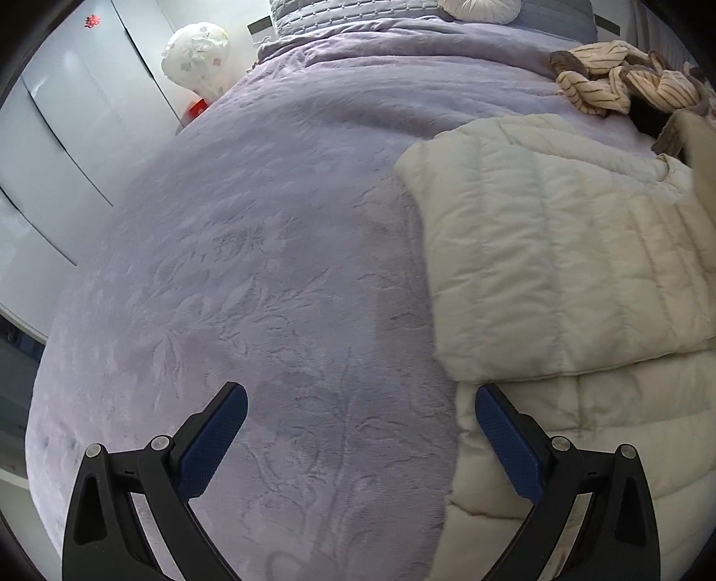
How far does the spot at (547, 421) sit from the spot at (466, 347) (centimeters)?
5.2 centimeters
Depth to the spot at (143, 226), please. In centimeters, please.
Somewhere near 30.1 centimeters.
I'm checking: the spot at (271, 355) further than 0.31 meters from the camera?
no
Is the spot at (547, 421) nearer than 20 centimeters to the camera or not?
yes
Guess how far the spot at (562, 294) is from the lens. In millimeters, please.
Approximately 112 millimeters.
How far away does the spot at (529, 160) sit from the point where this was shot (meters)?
Around 0.143 meters.
